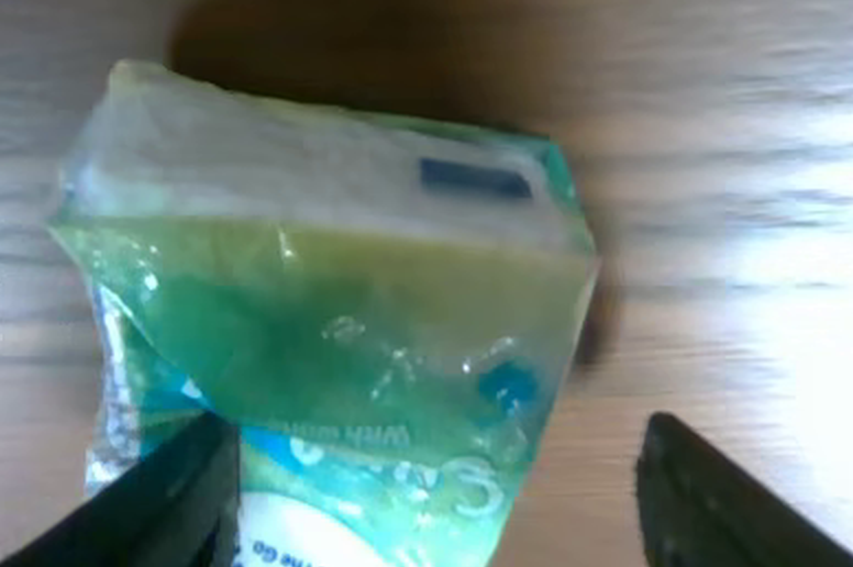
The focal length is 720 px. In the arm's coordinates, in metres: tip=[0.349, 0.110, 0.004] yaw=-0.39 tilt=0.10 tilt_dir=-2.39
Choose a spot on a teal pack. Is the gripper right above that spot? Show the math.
Teal pack: pixel (335, 256)
Going straight down, the gripper lands at: (436, 448)
Gap right in the image ≈ -0.011 m
Gap up in the image ≈ 0.032 m
Image right, in the arm's axes = (cos(yaw), sin(yaw)) = (cos(-0.39), sin(-0.39)) = (0.925, -0.380)
Image up, in the arm's axes = (-sin(yaw), cos(yaw)) = (0.380, 0.925)
Move = gap right × image right + gap up × image up = -0.011 × (0.925, -0.380) + 0.032 × (0.380, 0.925) = (0.002, 0.034) m
New position = tip + move = (0.349, 0.110) + (0.002, 0.034) = (0.351, 0.144) m
Length of the move = √(0.002² + 0.034²) = 0.034 m
Lined up (within 0.02 m)? 0.034 ≥ 0.02, so no
